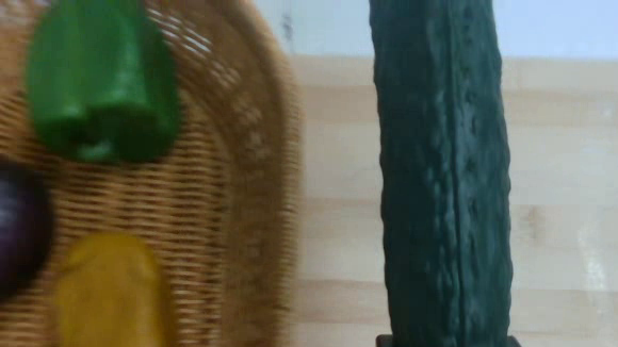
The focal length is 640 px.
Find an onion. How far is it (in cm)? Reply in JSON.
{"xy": [27, 217], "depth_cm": 30.8}
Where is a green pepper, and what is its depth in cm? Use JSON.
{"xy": [100, 73], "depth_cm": 30.8}
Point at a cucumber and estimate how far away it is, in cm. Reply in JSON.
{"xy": [449, 270], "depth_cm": 13.8}
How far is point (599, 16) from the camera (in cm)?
39.0
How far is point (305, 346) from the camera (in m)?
0.343
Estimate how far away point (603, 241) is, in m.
0.354
